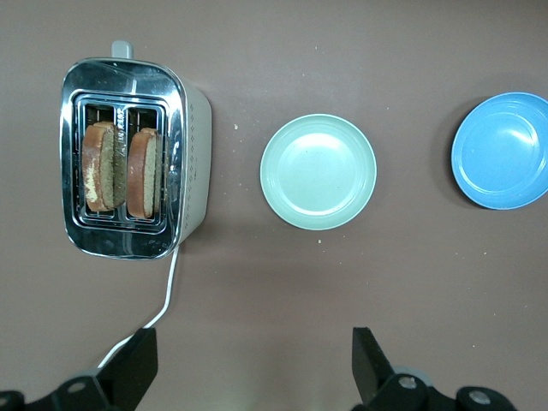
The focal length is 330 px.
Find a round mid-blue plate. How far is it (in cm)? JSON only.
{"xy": [499, 154], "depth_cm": 57.4}
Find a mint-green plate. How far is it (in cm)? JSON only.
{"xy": [318, 164], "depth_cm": 57.9}
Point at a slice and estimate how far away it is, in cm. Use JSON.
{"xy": [141, 158], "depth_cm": 36.9}
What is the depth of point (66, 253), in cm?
61.6
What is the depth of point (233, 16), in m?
0.542
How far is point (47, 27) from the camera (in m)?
0.545
